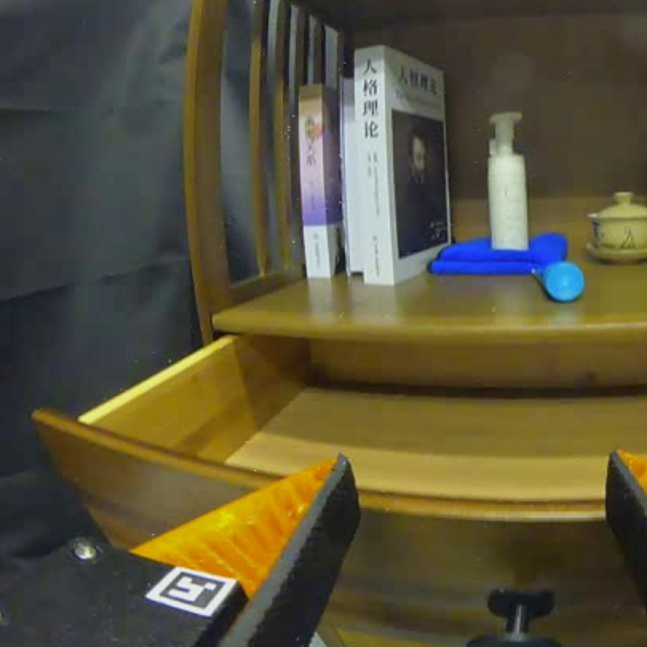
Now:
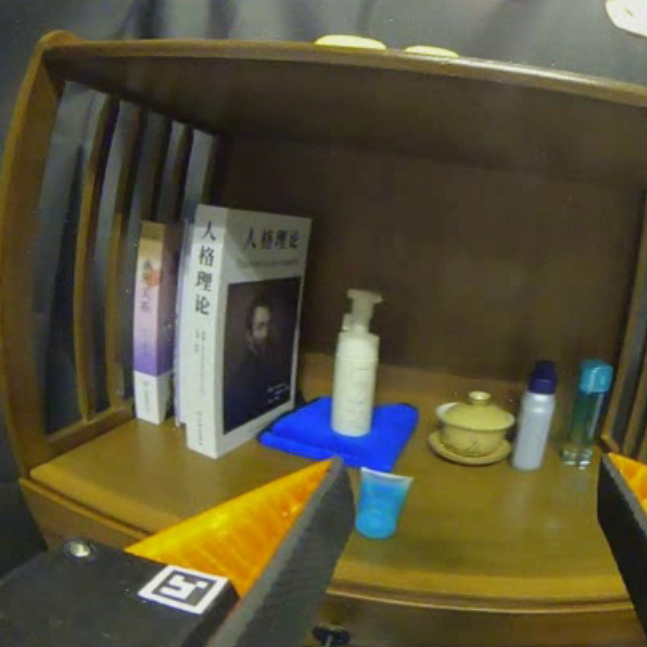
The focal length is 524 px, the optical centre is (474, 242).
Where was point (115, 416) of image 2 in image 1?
[286, 275]
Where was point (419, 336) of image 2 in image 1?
[556, 167]
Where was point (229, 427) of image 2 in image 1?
[403, 253]
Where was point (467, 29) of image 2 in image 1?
out of view
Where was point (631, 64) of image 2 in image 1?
out of view
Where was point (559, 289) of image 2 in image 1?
out of view
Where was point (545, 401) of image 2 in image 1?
out of view
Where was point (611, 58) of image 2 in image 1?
out of view
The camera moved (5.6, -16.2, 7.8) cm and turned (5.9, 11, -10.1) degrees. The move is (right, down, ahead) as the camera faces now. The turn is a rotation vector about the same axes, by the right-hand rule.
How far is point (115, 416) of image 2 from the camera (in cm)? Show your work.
Same point in image 1: (286, 275)
Lens distortion: too large to triangulate
Depth ≈ 40.7 cm
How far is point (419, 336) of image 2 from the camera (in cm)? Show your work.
Same point in image 1: (556, 167)
Lens distortion: too large to triangulate
Depth ≈ 62.1 cm
